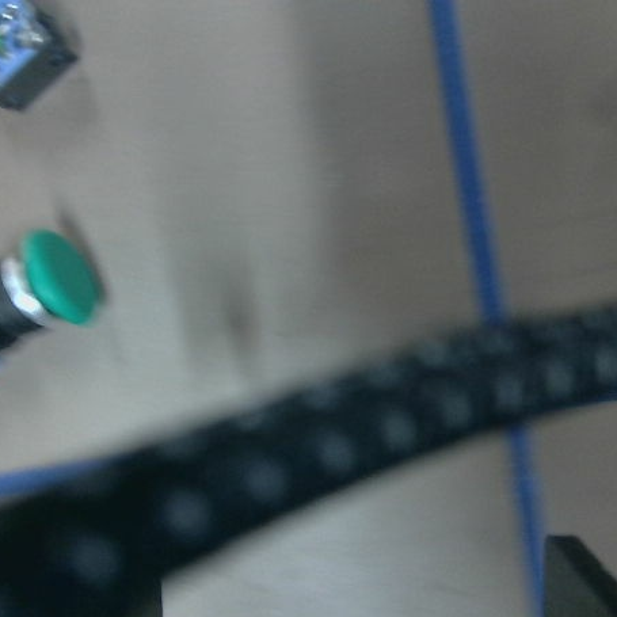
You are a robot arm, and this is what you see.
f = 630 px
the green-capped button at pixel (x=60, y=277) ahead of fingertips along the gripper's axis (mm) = 81
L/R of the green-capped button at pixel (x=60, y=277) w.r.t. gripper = left
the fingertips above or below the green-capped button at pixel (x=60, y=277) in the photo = below
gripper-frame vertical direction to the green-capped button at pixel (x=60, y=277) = up
